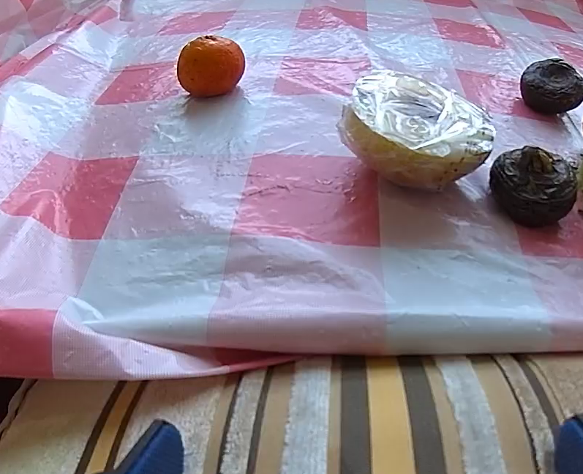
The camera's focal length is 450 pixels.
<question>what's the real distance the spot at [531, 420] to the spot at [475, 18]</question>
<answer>0.374 m</answer>
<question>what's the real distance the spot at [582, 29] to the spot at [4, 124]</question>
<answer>0.529 m</answer>
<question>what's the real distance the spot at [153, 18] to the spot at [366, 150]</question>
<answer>0.293 m</answer>
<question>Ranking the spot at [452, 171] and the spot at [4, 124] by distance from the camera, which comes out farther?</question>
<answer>The spot at [4, 124]</answer>
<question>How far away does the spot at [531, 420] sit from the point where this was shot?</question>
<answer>0.103 m</answer>
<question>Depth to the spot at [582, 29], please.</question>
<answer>0.386 m</answer>
